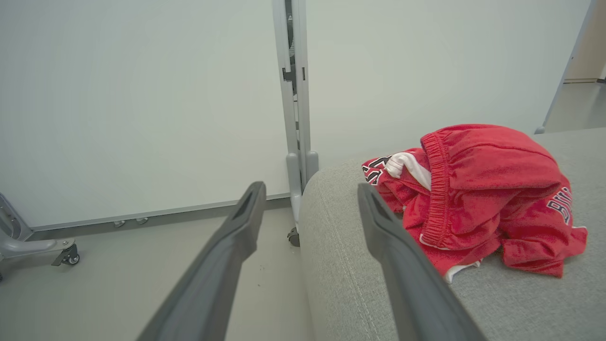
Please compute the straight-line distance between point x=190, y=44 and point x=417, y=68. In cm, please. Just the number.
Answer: 65.9
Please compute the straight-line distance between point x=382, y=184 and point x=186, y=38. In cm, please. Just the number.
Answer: 61.1
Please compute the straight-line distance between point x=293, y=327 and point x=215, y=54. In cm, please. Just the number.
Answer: 70.9
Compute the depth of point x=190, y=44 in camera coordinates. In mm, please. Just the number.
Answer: 595
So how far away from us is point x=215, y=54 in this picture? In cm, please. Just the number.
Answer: 61.6
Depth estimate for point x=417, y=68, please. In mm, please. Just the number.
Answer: 712
